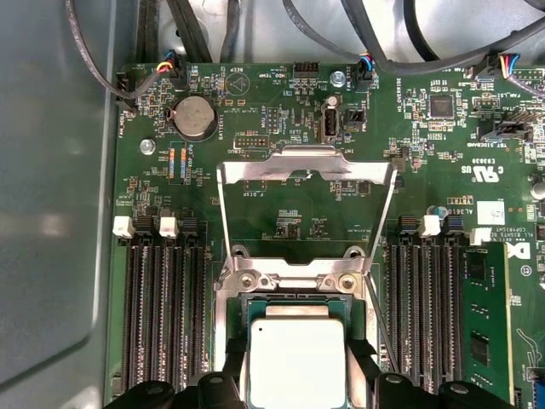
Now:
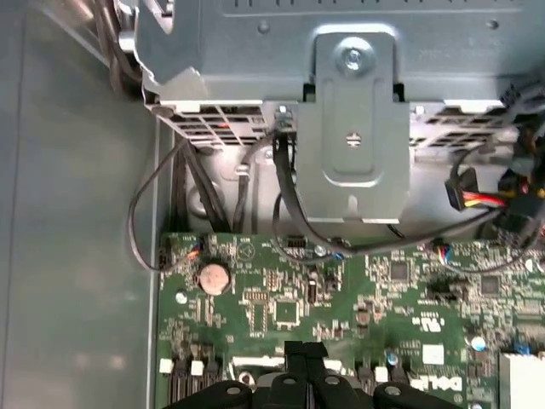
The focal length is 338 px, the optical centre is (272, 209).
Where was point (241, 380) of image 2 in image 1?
[232, 256]
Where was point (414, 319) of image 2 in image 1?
[464, 168]
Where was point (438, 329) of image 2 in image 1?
[495, 179]
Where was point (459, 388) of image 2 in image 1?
[527, 256]
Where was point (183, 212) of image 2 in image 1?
[153, 52]
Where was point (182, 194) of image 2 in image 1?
[153, 29]
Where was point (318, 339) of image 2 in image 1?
[338, 197]
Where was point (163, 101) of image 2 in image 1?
out of view
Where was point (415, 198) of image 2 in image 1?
[452, 30]
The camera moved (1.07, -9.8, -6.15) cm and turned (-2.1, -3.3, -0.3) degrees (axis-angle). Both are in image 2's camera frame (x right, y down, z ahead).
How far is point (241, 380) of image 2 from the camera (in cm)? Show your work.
In image 1: (232, 256)
Lens distortion: small
Corrected for the turn = (232, 256) rotated by (2.1, 3.3, 0.3) degrees = (252, 243)
Shift in y = 243 - 380 = -137 px
Pixels from centre = 243 - 209 = 34 px
Depth = (focal length × move down - pixels from centre × move ahead) / shift = (338 × (-9.8) - 34 × (-6.15)) / (-137) = (-3312.4 - (-209.1)) / (-137) = -3103.3 / (-137) = 22.7 cm
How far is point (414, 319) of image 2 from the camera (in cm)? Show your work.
In image 1: (464, 168)
Lens distortion: small
Corrected for the turn = (464, 168) rotated by (2.1, 3.3, 0.3) degrees = (492, 155)
Shift in y = 155 - 319 = -164 px
Pixels from centre = 155 - 209 = -54 px
Depth = (focal length × move down - pixels from centre × move ahead) / shift = (338 × (-9.8) - (-54) × (-6.15)) / (-164) = (-3312.4 - 332.1) / (-164) = -3644.5 / (-164) = 22.2 cm
